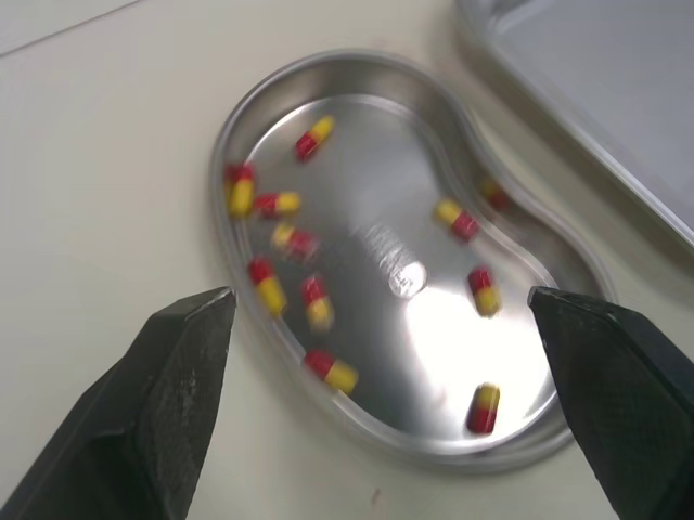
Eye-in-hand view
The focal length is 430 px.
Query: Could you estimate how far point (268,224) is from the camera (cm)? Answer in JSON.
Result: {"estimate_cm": 17.5}
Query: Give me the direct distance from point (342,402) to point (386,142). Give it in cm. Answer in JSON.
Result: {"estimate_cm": 11.3}
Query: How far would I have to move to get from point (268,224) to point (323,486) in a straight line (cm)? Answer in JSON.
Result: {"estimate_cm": 9.9}
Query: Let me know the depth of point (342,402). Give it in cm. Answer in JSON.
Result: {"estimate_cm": 15.1}
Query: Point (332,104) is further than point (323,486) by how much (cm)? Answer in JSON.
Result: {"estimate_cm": 5.7}
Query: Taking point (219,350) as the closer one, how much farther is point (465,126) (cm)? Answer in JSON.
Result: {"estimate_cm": 9.5}
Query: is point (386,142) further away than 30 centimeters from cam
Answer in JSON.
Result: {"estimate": false}
